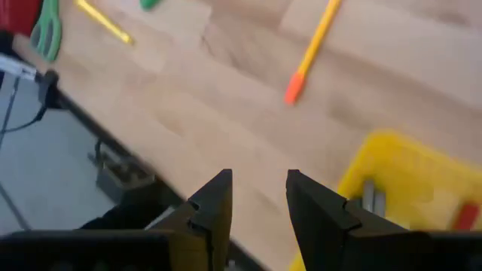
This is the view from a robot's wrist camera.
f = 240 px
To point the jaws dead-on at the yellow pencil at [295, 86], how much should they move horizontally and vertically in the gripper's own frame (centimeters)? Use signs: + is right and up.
(+3.8, +2.3)
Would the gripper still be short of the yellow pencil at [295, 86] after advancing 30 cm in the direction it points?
No.
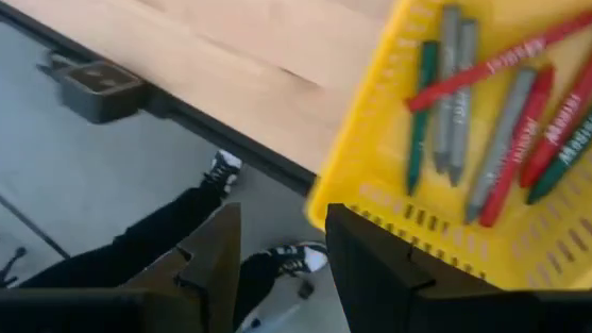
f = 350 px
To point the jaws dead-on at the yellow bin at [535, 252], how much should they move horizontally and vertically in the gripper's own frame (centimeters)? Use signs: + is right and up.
(+12.5, -4.4)
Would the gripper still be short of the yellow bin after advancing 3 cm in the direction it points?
Yes.
